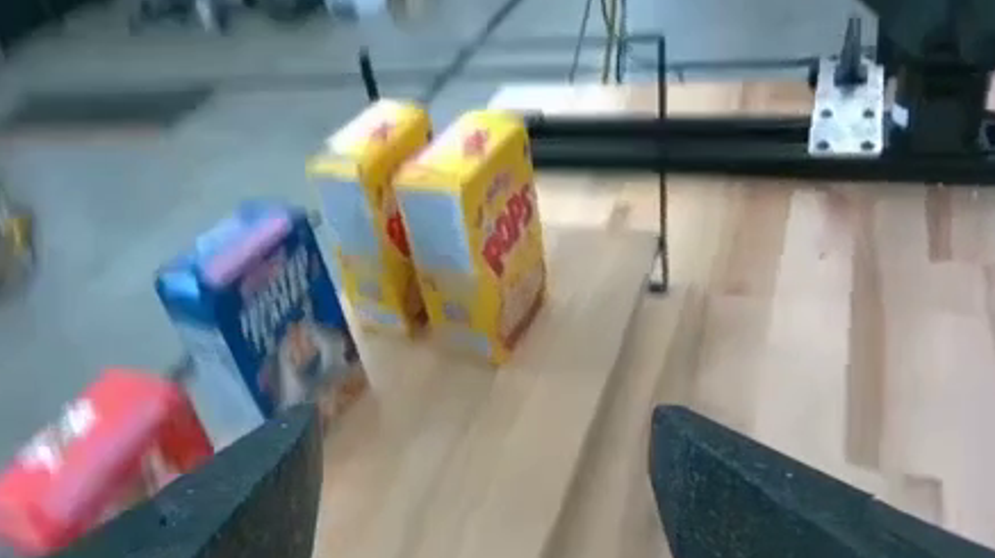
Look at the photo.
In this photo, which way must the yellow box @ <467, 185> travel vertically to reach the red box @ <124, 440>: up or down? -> Down.
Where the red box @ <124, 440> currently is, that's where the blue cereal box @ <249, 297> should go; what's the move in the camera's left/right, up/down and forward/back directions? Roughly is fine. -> Left: 1 in, then down: 2 in, then back: 3 in.
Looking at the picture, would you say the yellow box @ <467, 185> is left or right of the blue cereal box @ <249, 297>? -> Right.
